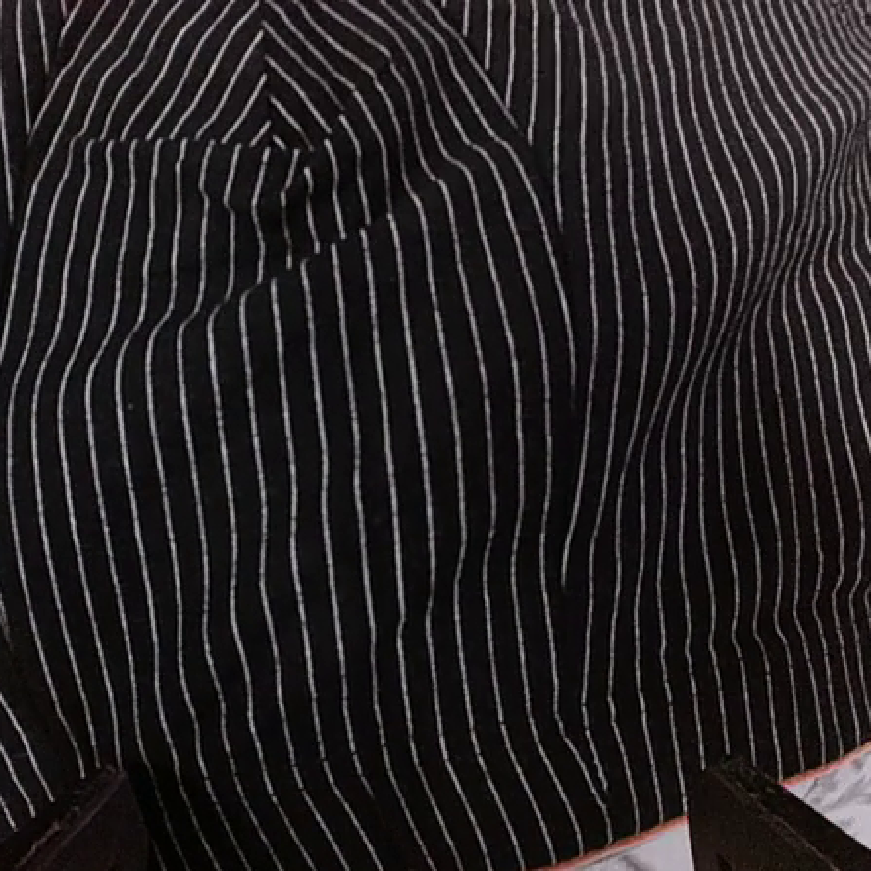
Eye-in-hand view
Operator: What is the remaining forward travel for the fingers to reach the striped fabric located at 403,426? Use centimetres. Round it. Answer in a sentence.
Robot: In the gripper's forward direction, the gap from the tips to the striped fabric located at 403,426 measures 4 centimetres.
